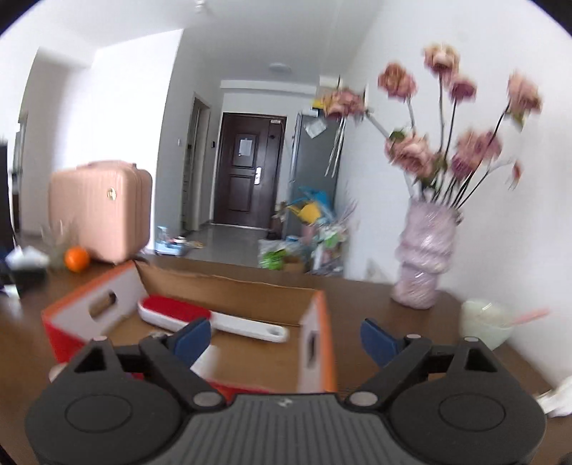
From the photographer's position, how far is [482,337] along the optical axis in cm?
35.3

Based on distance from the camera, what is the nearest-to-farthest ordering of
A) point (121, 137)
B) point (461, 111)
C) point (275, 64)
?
point (461, 111) → point (121, 137) → point (275, 64)

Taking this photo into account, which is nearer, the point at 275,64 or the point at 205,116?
the point at 275,64

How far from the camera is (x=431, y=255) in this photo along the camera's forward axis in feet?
1.63

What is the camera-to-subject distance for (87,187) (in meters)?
0.48

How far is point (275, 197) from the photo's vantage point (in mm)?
4655

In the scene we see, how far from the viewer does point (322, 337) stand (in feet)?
0.92

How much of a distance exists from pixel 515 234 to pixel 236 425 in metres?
0.66

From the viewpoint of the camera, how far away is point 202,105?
132.02 inches

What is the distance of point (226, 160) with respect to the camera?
4.47m

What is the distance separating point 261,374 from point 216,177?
4710mm

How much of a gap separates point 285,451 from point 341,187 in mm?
2780

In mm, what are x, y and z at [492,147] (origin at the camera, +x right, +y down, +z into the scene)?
(393, -213, 365)

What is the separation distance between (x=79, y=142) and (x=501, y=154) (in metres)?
3.74

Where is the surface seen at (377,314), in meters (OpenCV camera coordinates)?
(0.177, 0.111, 0.496)

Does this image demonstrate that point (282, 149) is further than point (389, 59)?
Yes

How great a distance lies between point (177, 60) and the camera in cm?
214.7

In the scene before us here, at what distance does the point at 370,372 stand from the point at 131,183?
1.944 ft

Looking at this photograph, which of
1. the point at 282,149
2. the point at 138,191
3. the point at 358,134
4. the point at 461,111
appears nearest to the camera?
the point at 138,191

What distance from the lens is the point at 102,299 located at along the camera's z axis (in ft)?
1.04

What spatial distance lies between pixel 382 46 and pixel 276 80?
9.331 ft

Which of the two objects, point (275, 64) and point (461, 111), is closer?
point (461, 111)

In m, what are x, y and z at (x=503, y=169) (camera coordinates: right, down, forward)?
(0.534, -0.221, 0.465)
